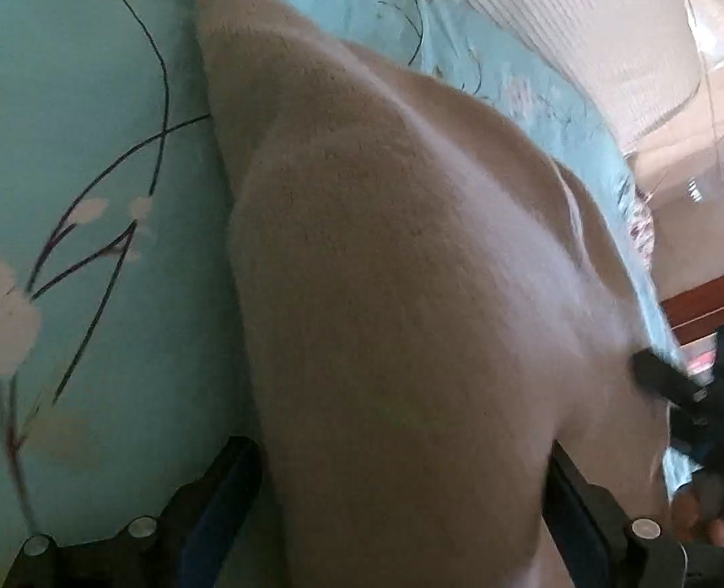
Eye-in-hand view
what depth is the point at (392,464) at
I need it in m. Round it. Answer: 0.08 m
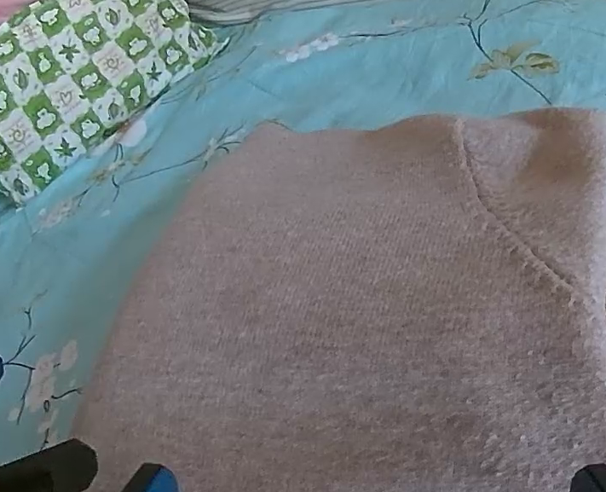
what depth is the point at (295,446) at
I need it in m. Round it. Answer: 0.16 m
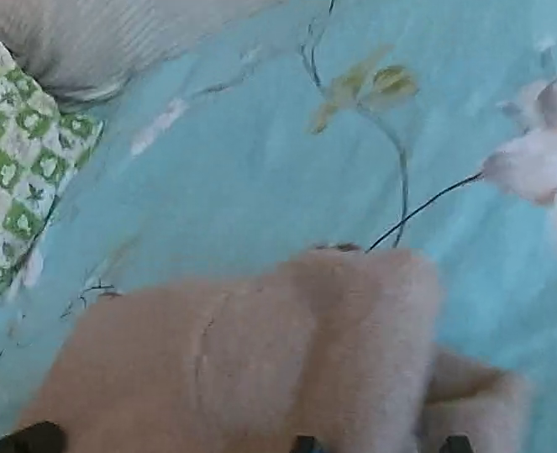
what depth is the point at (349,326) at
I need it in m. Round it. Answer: 0.13 m
